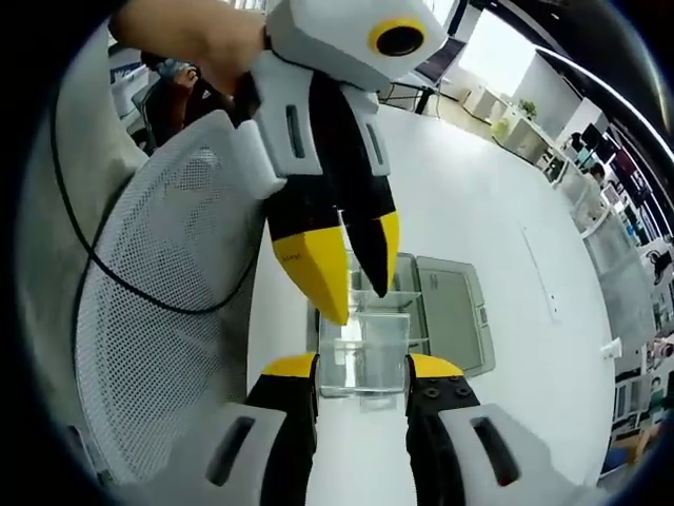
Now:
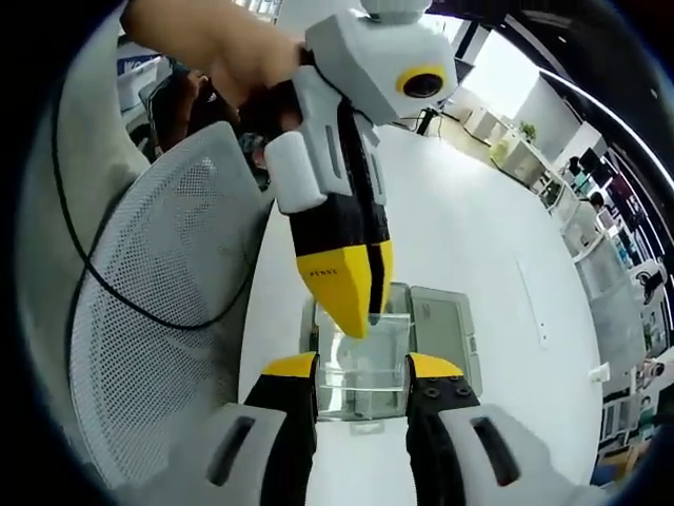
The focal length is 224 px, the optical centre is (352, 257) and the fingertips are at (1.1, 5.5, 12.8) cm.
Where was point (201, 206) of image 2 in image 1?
[202, 193]
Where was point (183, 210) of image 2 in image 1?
[184, 197]
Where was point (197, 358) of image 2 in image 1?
[204, 344]
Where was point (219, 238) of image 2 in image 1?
[220, 223]
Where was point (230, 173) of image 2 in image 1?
[228, 160]
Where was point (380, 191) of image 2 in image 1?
[381, 161]
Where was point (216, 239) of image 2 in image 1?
[217, 225]
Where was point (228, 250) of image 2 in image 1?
[230, 234]
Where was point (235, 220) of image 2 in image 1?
[236, 206]
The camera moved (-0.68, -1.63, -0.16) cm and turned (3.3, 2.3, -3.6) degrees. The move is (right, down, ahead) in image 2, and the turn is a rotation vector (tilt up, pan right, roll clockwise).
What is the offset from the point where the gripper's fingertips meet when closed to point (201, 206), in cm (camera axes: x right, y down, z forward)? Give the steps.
Match in image 1: (202, 193)
Lens distortion: too large to triangulate
Depth ≈ 21.5 cm
Right of the camera ≈ -17.9 cm
Down from the camera ≈ -6.1 cm
Offset = (right, down, depth) - fingertips = (-17.9, -6.1, 21.5) - (1.1, 5.5, 12.8) = (-19.0, -11.6, 8.7) cm
Between the fingers? no
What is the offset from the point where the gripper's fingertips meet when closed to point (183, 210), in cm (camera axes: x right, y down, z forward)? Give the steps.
Match in image 1: (184, 197)
Lens distortion: too large to triangulate
Depth ≈ 19.0 cm
Right of the camera ≈ -18.7 cm
Down from the camera ≈ -5.2 cm
Offset = (right, down, depth) - fingertips = (-18.7, -5.2, 19.0) - (1.1, 5.5, 12.8) = (-19.8, -10.7, 6.2) cm
Between the fingers? no
